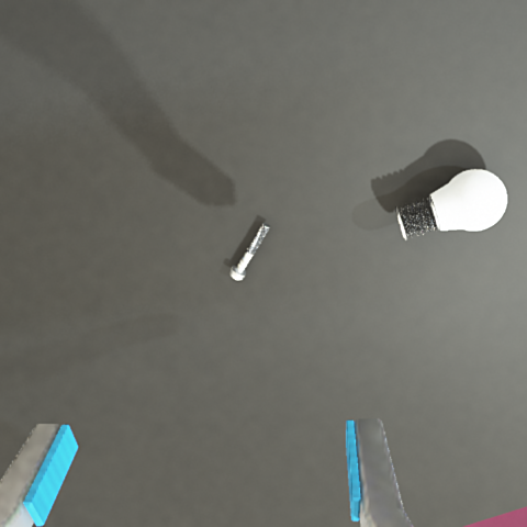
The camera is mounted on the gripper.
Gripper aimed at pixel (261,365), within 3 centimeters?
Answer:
nope
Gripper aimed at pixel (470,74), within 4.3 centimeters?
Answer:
nope
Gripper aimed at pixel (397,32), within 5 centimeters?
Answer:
nope
